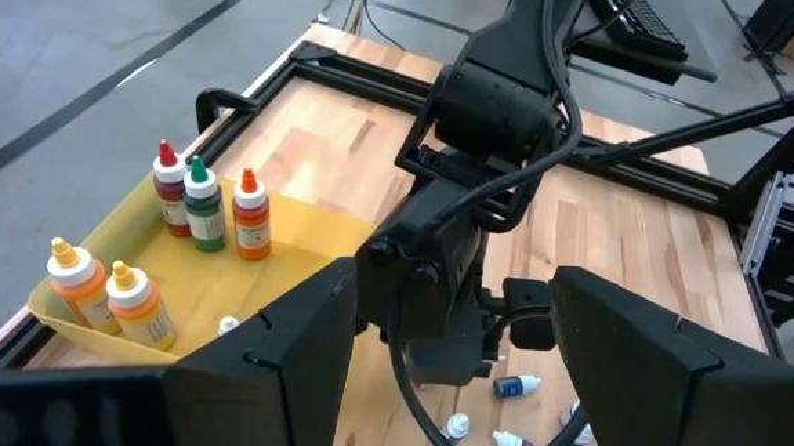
Q1. A tool is carried from the small food coloring bottle at <75, 268> straight over to the orange bottle at <250, 191>. Does it head left or right in the picture?
A1. Right.

Q2. Would denying that the small food coloring bottle at <75, 268> is to the left of the orange bottle at <250, 191> be a mistake?
A2. Yes.

